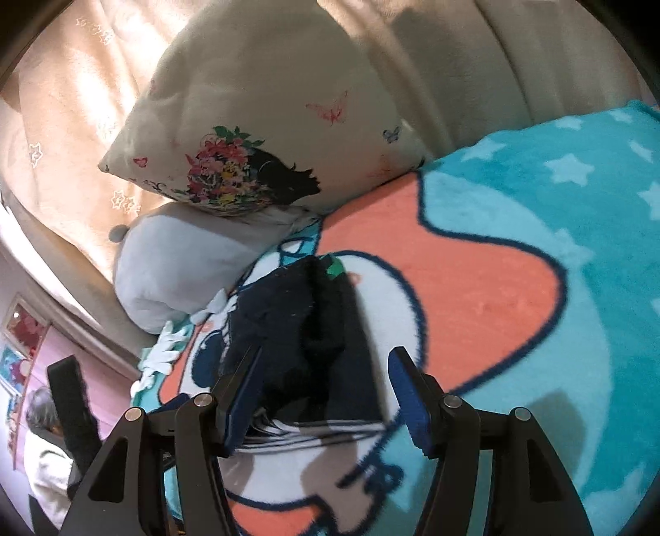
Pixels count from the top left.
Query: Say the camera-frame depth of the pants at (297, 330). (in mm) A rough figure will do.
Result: 155
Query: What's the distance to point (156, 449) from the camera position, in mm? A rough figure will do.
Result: 55
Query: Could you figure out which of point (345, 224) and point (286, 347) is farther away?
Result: point (345, 224)
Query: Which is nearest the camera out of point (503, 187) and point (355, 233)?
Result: point (503, 187)
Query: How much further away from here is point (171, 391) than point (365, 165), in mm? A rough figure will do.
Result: 47
